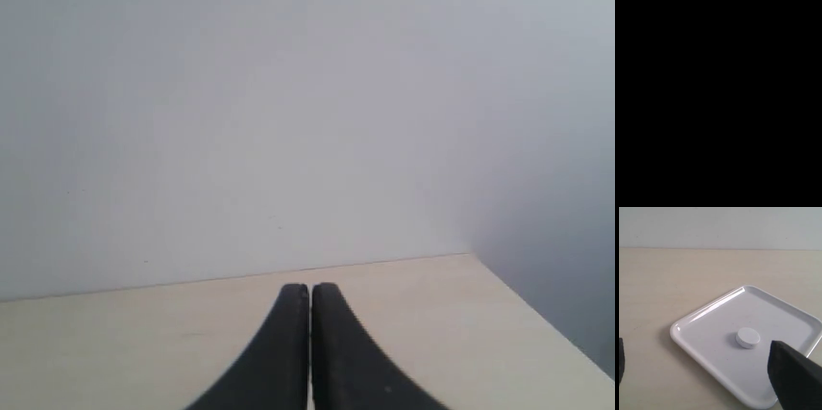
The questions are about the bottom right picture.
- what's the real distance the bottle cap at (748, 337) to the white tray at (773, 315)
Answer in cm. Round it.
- approx 12 cm
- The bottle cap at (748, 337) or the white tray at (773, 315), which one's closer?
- the bottle cap
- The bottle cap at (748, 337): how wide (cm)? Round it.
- It's about 4 cm across.
